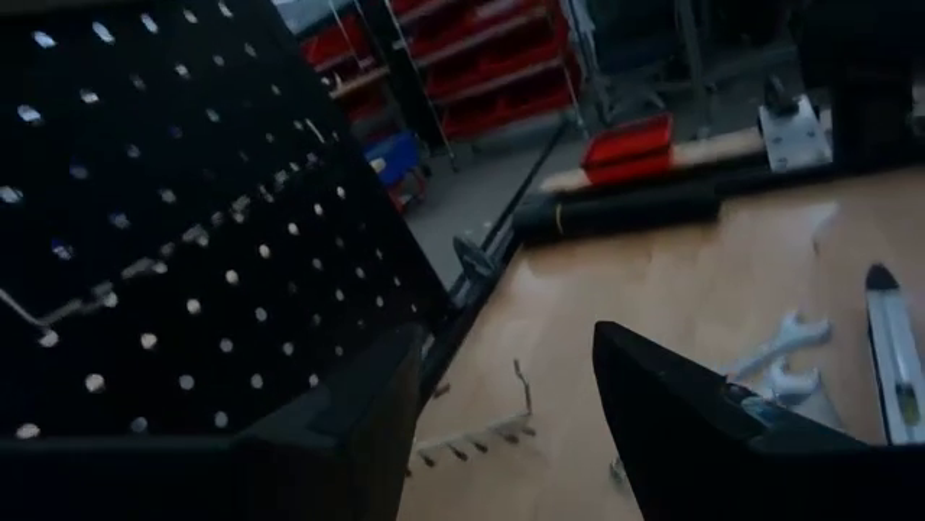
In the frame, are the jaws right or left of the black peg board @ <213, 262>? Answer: Right
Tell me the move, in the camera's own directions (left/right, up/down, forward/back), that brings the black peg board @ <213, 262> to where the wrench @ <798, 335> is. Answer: 39.0 centimeters to the right, 4.9 centimeters down, 0.7 centimeters forward
